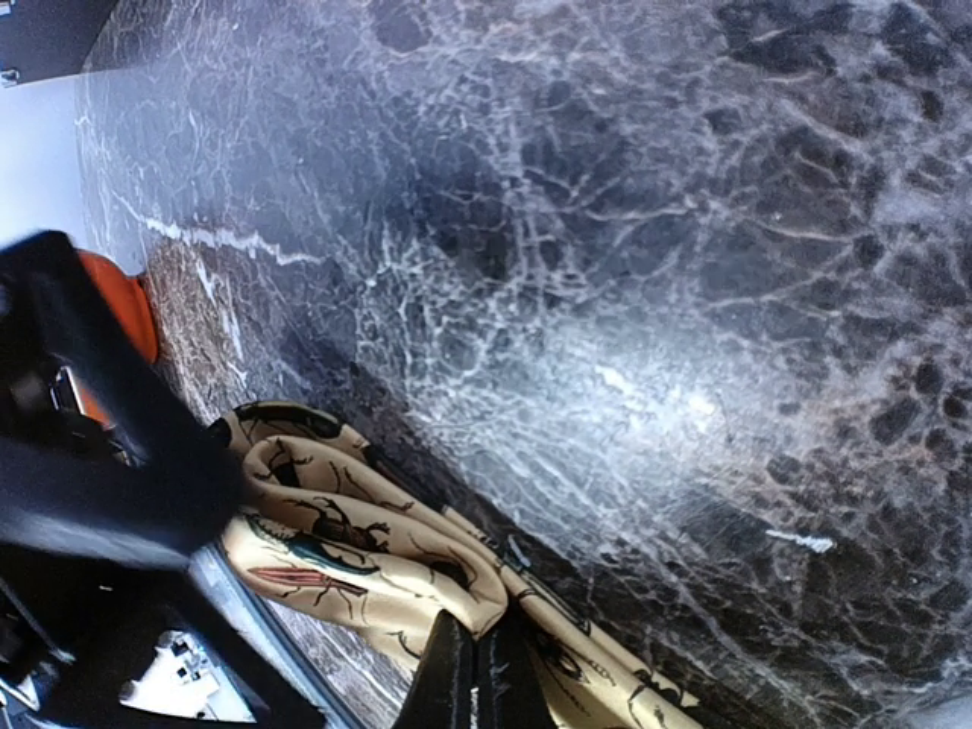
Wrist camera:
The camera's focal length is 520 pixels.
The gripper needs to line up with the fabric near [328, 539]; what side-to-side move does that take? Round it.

Should be 3 cm to the left.

